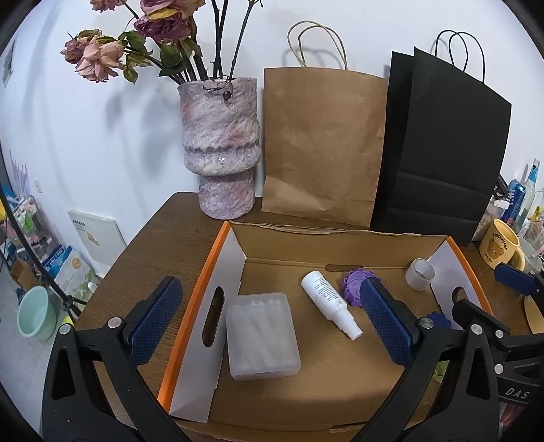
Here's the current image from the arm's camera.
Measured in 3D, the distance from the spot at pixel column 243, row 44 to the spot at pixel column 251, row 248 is 35.3 cm.
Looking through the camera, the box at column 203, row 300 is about 17.5 cm away.
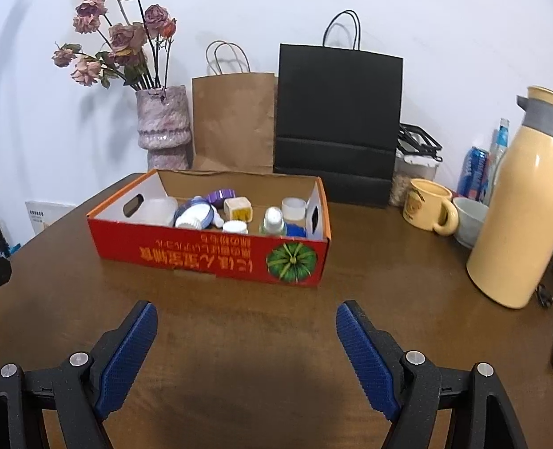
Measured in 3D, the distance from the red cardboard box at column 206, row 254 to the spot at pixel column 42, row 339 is 23.1 cm.
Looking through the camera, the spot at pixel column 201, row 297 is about 30.3 cm away.
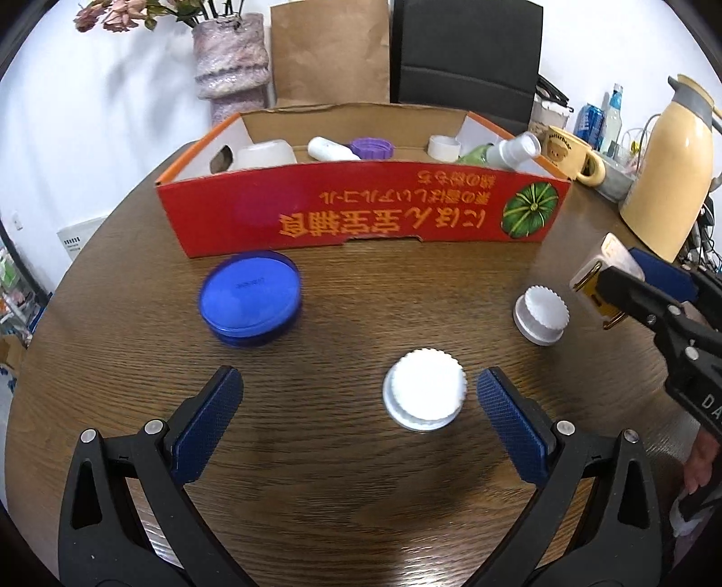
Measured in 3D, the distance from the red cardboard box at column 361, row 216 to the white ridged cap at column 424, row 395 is 12.4 cm.
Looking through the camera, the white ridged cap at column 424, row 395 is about 11.4 cm away.
